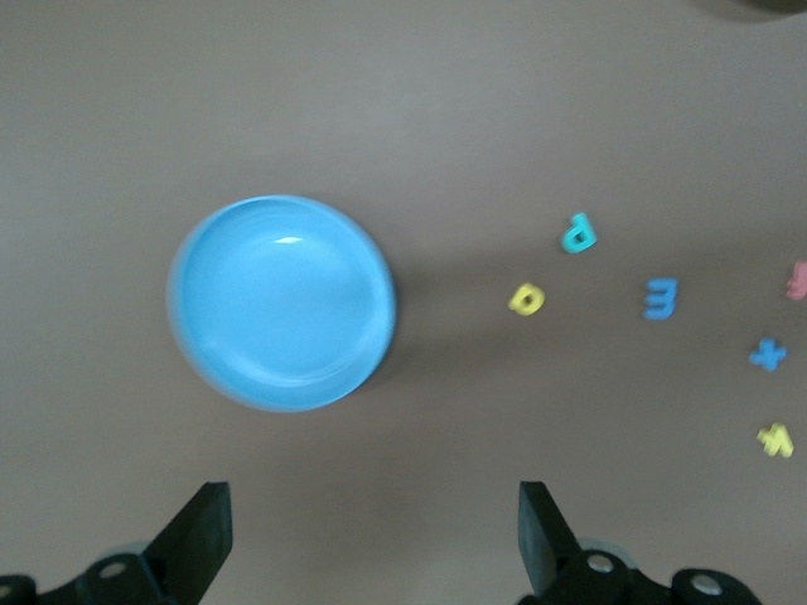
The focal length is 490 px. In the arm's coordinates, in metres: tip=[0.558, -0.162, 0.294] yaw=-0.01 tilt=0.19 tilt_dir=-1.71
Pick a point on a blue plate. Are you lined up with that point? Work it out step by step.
Blue plate: pixel (281, 303)
Spot straight below the gripper: (404, 285)
Error right in the image ≈ -0.113 m
Error up in the image ≈ -0.013 m
Image right, in the arm's axes = (cos(yaw), sin(yaw)) = (cos(-0.01), sin(-0.01)) = (1.000, -0.010)
Image up, in the arm's axes = (-sin(yaw), cos(yaw)) = (0.010, 1.000)
Move = error right * image right + error up * image up = -0.113 * (1.000, -0.010) + (-0.013) * (0.010, 1.000) = (-0.113, -0.012) m
New position = tip + move = (0.558, -0.162) + (-0.113, -0.012) = (0.445, -0.174) m
Length of the move = sqrt((-0.113)^2 + (-0.012)^2) = 0.114 m
Lined up (within 0.02 m)? 0.114 >= 0.02, so no
